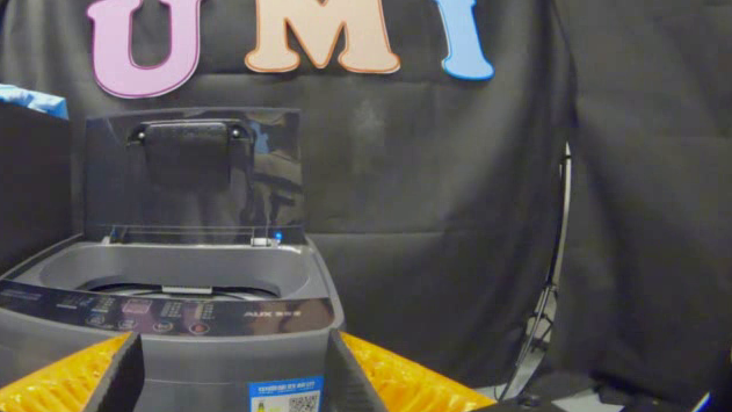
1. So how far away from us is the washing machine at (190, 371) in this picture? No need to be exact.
It's about 22 cm away.
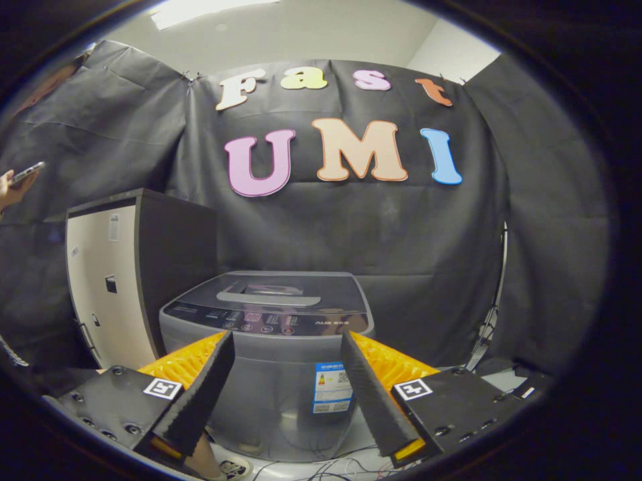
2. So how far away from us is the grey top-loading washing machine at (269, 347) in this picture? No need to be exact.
It's about 22 cm away.
